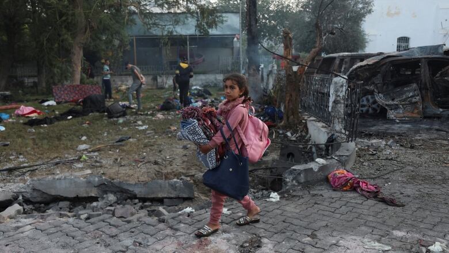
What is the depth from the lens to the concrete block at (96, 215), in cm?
367.6
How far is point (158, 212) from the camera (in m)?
3.748
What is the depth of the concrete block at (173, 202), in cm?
437.5
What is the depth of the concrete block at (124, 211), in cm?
368.9
